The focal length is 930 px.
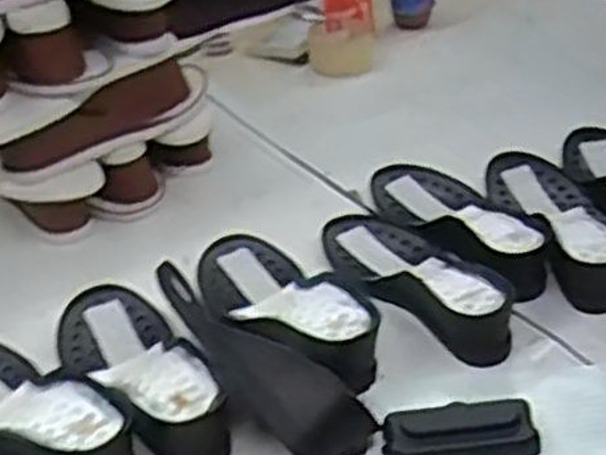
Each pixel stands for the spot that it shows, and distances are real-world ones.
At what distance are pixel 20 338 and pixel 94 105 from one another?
0.820ft

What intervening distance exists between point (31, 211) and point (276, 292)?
284 mm

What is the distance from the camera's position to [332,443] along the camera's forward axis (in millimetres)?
633

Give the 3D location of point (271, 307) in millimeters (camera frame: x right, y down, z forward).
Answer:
(-27, 68, 798)

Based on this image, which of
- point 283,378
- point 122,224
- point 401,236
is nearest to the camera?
point 283,378

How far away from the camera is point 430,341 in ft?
2.530

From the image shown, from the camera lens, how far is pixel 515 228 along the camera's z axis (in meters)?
0.816

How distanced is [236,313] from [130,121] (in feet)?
0.855

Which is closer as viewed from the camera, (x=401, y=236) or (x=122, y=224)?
(x=401, y=236)

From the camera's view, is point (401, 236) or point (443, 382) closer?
point (443, 382)

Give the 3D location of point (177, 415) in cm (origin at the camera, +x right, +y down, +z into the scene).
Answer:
(-8.7, 13.1, 65.0)

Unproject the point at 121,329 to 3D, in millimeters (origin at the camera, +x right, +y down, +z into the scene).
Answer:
(-154, 89, 815)

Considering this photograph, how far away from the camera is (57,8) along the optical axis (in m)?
0.916

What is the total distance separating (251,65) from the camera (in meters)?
1.268

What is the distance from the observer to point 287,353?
654 millimetres

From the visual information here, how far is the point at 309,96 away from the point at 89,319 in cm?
52.5

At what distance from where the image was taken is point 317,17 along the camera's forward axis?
1385 millimetres

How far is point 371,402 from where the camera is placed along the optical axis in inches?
27.94

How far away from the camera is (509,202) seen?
2.975 ft

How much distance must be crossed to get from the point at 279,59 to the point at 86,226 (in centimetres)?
42.4

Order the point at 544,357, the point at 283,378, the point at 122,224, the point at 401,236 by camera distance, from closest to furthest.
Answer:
the point at 283,378
the point at 544,357
the point at 401,236
the point at 122,224

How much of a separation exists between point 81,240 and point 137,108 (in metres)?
0.143

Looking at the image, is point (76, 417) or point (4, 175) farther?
point (4, 175)
